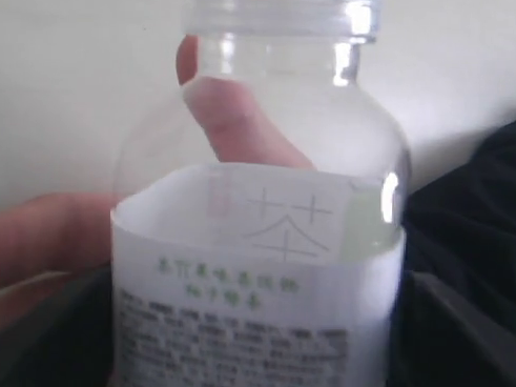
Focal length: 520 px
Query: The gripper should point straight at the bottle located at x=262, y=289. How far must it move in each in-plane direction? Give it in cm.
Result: 0.1 cm left, 2.1 cm up
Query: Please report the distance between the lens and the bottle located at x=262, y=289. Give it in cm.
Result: 9.0 cm
